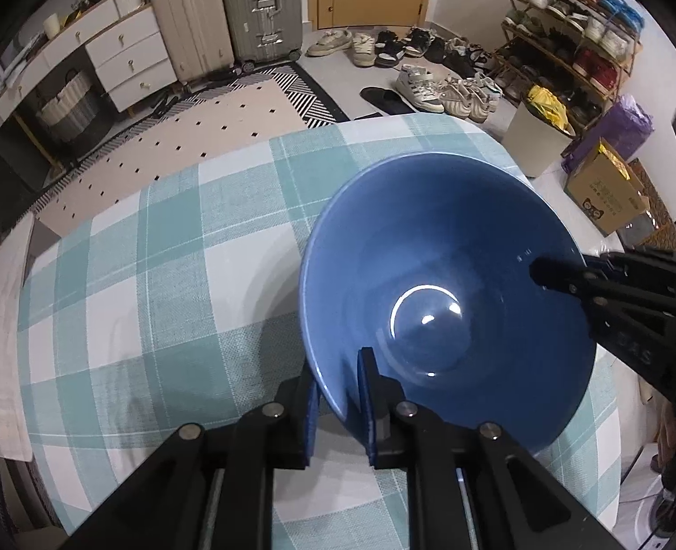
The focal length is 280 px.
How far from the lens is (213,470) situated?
6.0 centimetres

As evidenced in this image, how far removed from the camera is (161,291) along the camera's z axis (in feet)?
0.63

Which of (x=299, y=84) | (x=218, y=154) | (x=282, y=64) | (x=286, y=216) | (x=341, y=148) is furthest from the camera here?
(x=282, y=64)

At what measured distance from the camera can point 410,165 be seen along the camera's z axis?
5.84 inches

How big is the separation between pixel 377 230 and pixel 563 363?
14.9cm

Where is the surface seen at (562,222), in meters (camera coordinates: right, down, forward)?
(0.142, -0.035, 0.129)

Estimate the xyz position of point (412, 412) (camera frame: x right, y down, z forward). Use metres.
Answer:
(0.023, 0.043, 0.076)

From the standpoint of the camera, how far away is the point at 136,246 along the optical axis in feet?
0.68

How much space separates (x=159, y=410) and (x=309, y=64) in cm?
146.4

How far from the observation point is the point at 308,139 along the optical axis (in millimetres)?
252

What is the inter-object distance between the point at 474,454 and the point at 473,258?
0.487 feet

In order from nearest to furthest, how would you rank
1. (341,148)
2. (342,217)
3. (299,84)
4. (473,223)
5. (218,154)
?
(342,217) → (473,223) → (341,148) → (218,154) → (299,84)

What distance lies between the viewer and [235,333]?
184 millimetres

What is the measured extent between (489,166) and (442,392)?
0.15 meters

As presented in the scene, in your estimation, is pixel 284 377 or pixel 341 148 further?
pixel 341 148

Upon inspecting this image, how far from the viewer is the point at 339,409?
0.304ft

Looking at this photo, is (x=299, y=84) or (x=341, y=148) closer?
(x=341, y=148)

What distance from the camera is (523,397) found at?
0.13m

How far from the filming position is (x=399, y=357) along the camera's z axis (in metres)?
0.17

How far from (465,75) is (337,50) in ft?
2.28

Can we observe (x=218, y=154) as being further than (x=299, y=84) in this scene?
No

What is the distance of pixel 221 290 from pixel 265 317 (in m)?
0.04

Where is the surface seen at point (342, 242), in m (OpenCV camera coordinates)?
(0.002, -0.017, 0.141)
